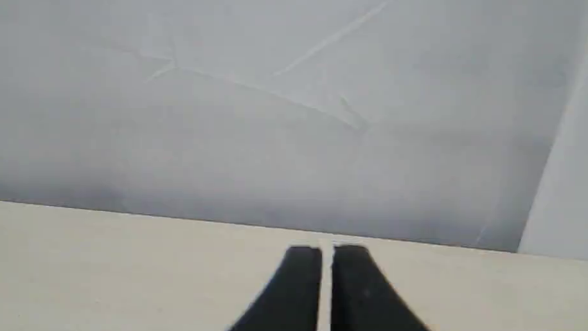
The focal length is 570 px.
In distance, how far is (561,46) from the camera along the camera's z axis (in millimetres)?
643

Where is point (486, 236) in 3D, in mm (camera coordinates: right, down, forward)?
(245, 90, 725)

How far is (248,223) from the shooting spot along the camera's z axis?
2.431 feet

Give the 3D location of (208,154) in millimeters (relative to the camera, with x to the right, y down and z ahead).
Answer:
(-105, -14, 715)

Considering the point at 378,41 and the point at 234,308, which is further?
the point at 378,41

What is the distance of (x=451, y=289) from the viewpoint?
1.960 ft

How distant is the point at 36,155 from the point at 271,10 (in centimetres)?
34.3

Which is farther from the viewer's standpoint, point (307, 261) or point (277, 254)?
point (277, 254)

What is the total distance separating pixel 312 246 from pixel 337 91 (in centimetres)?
18.4

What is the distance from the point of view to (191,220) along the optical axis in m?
0.71

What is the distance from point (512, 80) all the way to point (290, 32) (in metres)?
0.26

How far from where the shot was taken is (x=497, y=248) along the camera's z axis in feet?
2.40

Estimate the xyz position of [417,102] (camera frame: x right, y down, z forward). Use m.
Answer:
(0.146, -0.075, 0.677)

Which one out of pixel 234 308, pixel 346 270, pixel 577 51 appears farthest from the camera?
pixel 577 51

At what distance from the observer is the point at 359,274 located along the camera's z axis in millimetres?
100

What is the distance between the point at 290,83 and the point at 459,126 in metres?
0.21

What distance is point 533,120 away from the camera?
2.209 feet

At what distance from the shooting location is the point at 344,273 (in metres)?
0.10

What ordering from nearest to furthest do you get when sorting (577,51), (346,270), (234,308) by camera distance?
(346,270)
(234,308)
(577,51)

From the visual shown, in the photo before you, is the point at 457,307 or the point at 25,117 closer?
the point at 457,307

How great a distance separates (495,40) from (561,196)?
20.3cm

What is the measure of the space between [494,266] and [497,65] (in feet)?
0.76

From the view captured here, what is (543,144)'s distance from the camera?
0.68 m
